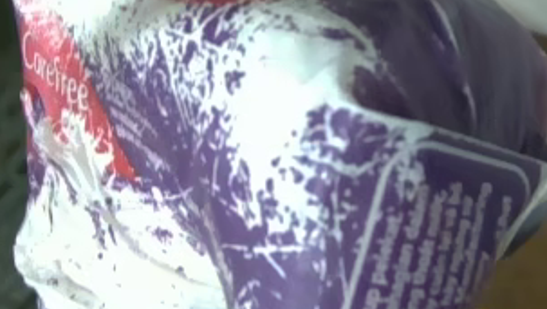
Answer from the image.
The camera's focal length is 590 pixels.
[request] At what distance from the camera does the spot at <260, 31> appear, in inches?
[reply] About 2.5in.
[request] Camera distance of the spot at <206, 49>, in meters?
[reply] About 0.071m.
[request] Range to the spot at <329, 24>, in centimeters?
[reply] About 6.1cm.
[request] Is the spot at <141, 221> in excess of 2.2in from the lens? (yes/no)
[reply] Yes.
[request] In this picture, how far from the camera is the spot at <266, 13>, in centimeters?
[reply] About 6.5cm.
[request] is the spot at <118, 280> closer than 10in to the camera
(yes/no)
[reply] Yes.
